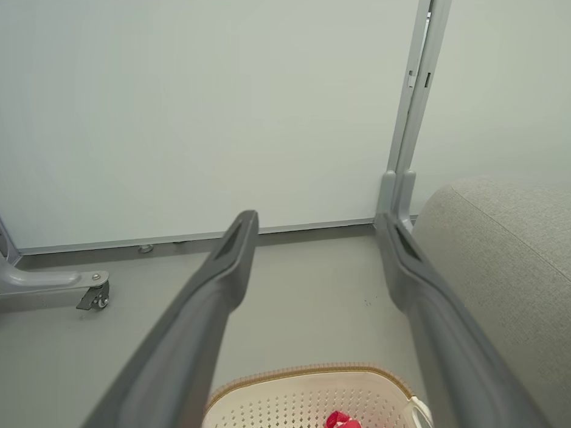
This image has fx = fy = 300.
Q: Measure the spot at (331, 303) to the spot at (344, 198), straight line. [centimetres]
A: ~29.0 centimetres
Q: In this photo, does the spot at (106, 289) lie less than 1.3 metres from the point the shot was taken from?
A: yes
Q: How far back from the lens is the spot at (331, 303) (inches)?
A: ~28.3 inches
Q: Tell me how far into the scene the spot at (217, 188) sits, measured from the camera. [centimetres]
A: ~75.2 centimetres
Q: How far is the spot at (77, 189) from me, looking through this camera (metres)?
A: ~0.692 metres
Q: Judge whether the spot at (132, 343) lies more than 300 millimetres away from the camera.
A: yes
